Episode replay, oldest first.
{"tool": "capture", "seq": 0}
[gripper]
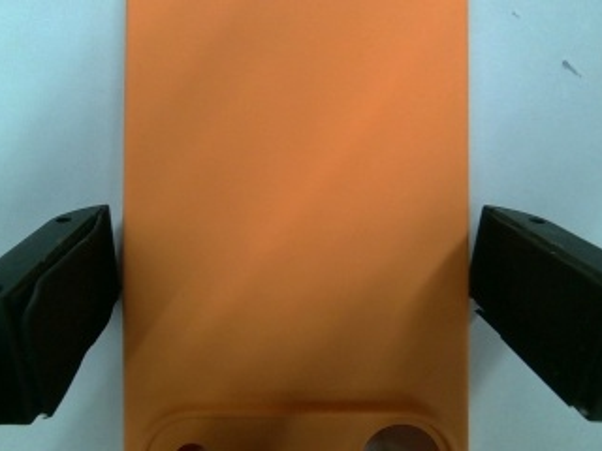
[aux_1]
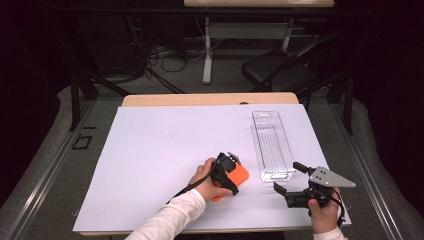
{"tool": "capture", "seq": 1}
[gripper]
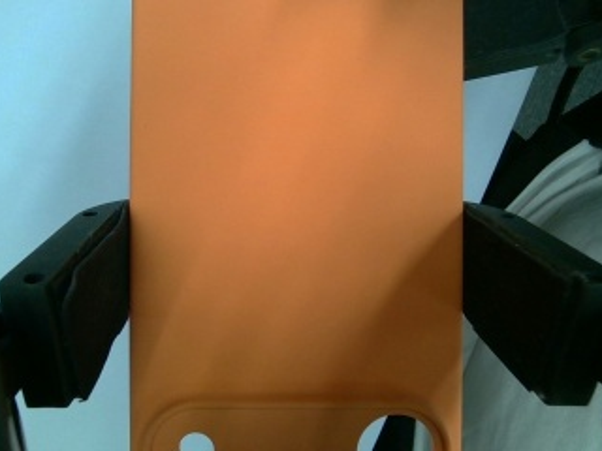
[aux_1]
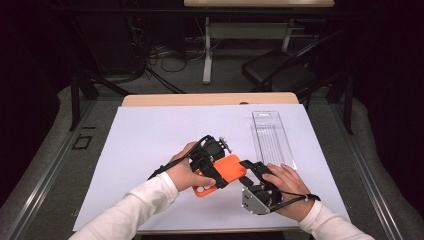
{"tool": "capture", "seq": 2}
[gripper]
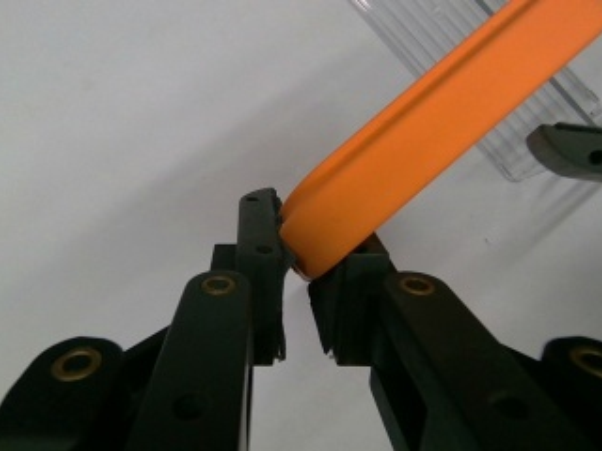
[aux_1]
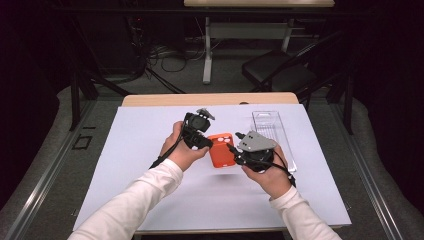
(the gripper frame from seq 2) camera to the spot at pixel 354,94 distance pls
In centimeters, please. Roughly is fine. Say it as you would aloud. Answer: Twenty-eight centimetres
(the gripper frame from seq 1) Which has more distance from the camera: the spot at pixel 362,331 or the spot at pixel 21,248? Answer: The spot at pixel 21,248
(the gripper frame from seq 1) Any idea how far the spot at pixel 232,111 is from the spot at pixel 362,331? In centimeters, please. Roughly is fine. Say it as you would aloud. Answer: Five centimetres
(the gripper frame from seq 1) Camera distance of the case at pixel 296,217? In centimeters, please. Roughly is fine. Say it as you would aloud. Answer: Eight centimetres
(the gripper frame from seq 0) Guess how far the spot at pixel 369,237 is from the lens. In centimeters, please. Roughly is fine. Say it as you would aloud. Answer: Eight centimetres
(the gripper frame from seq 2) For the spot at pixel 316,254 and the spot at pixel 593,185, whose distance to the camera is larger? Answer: The spot at pixel 593,185
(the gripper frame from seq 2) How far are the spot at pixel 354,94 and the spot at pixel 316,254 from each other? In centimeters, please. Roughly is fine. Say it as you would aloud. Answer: Twenty-one centimetres
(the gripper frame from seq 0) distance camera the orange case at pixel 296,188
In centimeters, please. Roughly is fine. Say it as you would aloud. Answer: Eight centimetres
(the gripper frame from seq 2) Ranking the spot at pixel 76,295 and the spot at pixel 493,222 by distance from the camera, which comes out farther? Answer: The spot at pixel 493,222
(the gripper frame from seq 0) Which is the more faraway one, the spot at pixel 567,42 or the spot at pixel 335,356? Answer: The spot at pixel 567,42
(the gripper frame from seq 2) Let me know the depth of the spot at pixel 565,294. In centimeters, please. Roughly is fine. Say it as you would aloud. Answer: Twenty-eight centimetres
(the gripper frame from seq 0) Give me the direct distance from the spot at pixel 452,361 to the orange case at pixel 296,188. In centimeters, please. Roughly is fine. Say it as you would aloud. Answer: Five centimetres
